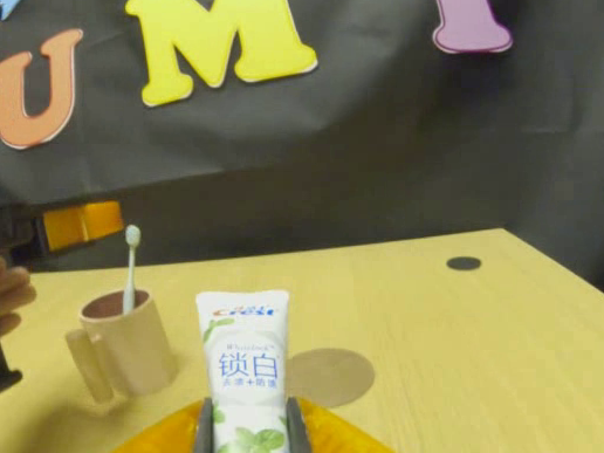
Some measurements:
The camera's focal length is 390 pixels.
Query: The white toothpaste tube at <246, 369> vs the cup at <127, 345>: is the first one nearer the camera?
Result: yes
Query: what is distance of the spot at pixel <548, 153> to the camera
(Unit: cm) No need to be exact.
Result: approximately 55 cm
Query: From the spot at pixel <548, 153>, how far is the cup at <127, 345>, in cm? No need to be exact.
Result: approximately 70 cm
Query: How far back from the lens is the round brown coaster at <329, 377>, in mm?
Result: approximately 302 mm
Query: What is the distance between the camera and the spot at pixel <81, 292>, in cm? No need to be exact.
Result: approximately 58 cm
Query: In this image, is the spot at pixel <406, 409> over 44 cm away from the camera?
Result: no
